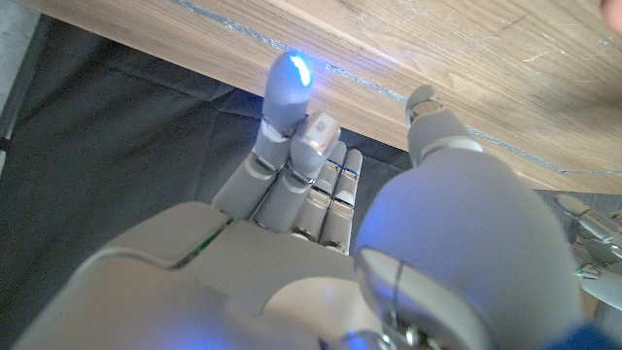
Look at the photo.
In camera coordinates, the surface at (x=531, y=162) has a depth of 20 in.
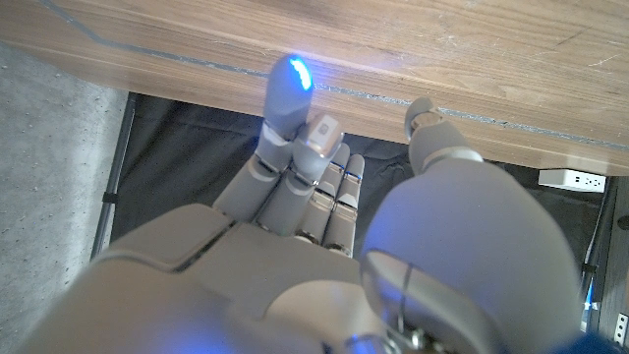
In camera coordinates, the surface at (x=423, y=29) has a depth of 8 in.
